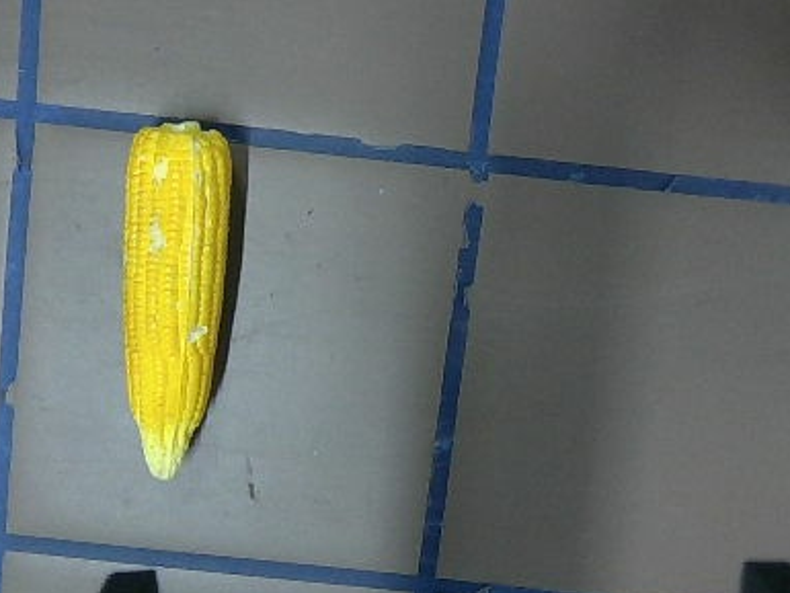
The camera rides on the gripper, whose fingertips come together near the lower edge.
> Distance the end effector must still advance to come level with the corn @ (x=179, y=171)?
0.309 m.
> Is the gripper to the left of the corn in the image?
No.
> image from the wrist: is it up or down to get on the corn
Up.
